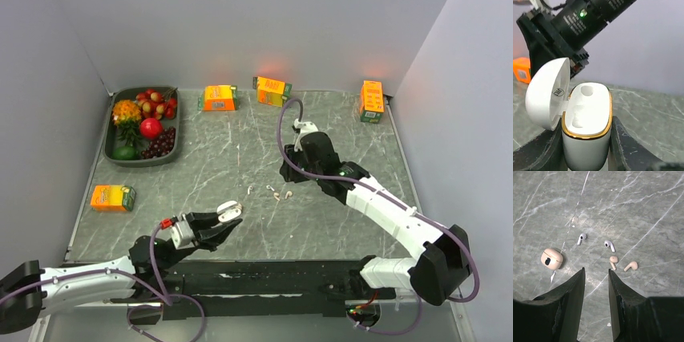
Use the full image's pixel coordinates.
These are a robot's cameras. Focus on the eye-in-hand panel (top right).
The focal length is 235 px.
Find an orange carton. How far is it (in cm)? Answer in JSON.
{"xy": [520, 69], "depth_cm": 85.8}
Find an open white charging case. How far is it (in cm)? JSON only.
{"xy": [586, 127], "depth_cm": 10.5}
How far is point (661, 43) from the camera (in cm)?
73.6
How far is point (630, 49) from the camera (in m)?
0.793
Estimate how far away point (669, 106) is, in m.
0.669
